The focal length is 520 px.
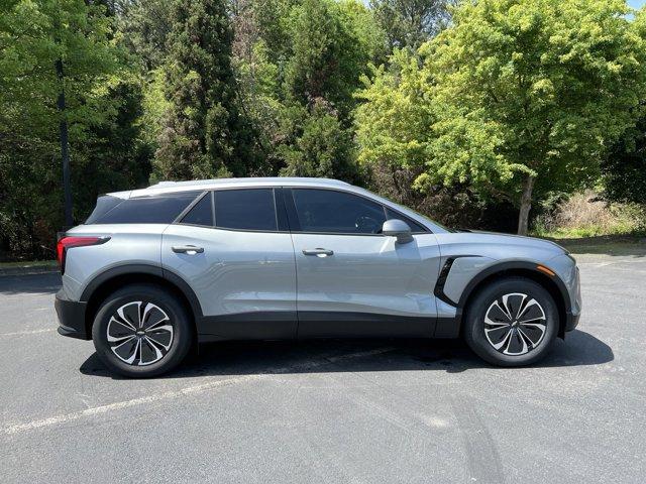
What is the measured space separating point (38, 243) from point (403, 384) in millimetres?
16564

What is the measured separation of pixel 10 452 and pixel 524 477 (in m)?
3.06

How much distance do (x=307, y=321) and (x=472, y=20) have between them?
11465mm

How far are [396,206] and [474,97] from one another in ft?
38.5

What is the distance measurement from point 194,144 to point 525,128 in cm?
1172

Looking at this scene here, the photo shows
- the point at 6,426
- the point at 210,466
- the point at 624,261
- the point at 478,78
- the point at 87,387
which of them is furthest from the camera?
the point at 478,78

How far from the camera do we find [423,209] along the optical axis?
64.8ft

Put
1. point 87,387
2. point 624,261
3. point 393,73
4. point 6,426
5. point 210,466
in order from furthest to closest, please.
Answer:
point 393,73, point 624,261, point 87,387, point 6,426, point 210,466

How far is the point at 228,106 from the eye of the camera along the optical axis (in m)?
20.2

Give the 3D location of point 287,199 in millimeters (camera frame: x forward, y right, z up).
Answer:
(4586, -314, 376)

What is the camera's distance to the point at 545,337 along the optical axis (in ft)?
14.8

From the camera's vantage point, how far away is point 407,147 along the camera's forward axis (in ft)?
53.5

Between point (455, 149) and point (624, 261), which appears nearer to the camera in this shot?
point (624, 261)

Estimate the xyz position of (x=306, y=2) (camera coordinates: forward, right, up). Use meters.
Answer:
(27.66, -0.88, 12.67)

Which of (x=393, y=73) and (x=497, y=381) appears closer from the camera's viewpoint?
(x=497, y=381)

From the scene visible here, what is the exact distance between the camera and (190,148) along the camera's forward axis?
1972 cm

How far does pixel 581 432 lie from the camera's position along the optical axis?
133 inches

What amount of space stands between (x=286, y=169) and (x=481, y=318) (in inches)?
643

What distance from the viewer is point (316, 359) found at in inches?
192

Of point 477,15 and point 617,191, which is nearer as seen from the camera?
point 477,15

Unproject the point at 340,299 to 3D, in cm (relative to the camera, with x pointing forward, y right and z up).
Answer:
(439, 15, -49)

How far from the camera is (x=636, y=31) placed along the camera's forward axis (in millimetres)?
12898

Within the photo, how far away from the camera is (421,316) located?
443 centimetres
